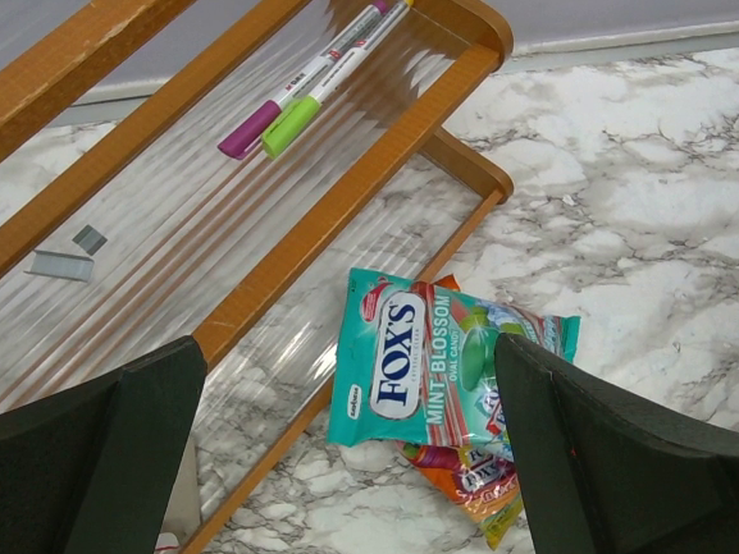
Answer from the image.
What's the spatial distance between the surface at (561, 485) and the slatted wooden rack located at (342, 206)? I need it in metres.
=> 0.200
What's the spatial distance between the surface at (527, 430) and the orange packet located at (477, 488)? I need it in metres.
=> 0.246
What's the spatial distance between the surface at (653, 514) and the surface at (583, 408)? I need it in metres.
=> 0.024
What's the spatial distance between the surface at (731, 415) and the surface at (689, 347)? I need it in metres.
=> 0.058
From where this photo was taken, how far away is the surface at (340, 303)? I need it in metres.
=> 0.421
Compare the slatted wooden rack located at (342, 206) with the orange packet located at (477, 488): which one is closer to the camera?
=> slatted wooden rack
What distance separates the surface at (731, 415) from the camera? I need it in metres.
=> 0.385
Could you estimate how far the surface at (689, 347) is from the camera? I need it in metres.
=> 0.403
